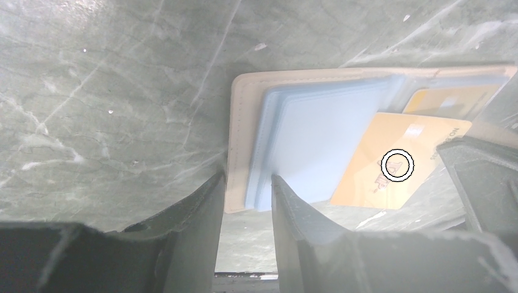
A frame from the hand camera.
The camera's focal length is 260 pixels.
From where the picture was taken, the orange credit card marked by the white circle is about sixteen centimetres away.
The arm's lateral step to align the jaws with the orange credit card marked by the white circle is nine centimetres right.
